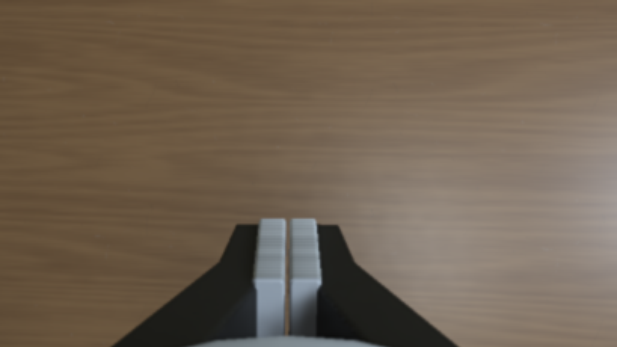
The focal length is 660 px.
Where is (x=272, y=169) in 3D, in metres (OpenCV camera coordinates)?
(-0.025, -0.003, 0.458)

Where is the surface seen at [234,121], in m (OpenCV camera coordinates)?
(-0.052, -0.036, 0.462)

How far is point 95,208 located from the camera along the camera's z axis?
1.521ft

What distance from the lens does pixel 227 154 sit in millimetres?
461

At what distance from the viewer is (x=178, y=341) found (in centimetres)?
9.9

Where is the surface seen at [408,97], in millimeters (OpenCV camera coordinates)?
(68, -52, 455)

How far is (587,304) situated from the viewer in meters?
0.44

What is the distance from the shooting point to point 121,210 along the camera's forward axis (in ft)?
1.52

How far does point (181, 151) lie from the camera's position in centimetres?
46.3

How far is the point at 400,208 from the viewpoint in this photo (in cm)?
44.9

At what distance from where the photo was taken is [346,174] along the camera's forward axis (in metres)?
0.45

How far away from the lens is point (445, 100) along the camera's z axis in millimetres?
453
